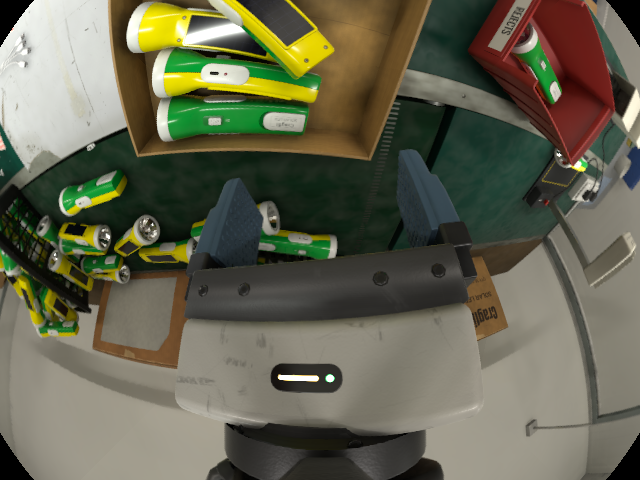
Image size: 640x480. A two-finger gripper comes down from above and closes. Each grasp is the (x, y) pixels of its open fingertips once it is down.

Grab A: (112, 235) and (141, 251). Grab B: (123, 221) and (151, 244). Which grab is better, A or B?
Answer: B

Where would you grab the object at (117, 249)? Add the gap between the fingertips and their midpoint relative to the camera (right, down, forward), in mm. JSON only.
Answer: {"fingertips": [[119, 225], [144, 245]], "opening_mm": 82, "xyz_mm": [-424, -9, 384]}

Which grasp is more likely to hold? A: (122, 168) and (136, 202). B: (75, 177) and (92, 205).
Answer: B

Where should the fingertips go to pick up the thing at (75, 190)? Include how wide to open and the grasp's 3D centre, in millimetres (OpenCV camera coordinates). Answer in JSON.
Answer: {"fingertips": [[86, 171], [105, 202]], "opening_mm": 81, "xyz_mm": [-401, -93, 253]}

